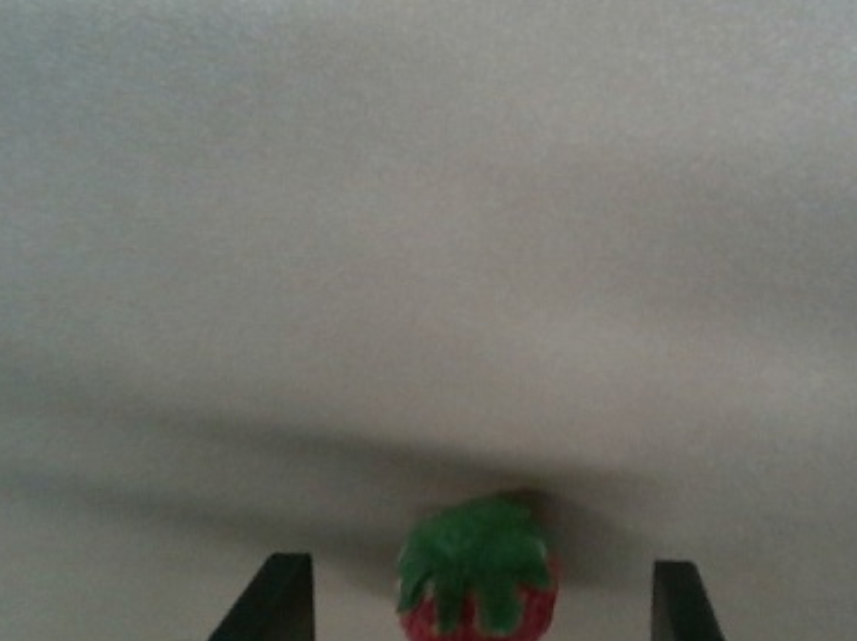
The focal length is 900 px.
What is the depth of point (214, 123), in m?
0.163
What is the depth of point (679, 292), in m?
0.167
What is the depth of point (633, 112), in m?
0.159
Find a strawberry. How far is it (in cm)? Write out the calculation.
Pixel: (475, 568)
Endpoints: (399, 581), (557, 581)
Apparent size = 557 - 399 = 158 px
Real size ≈ 3.0 cm
Distance from the camera = focal length · real size / apparent size = 900 · 3.0 / 158 = 17.1 cm
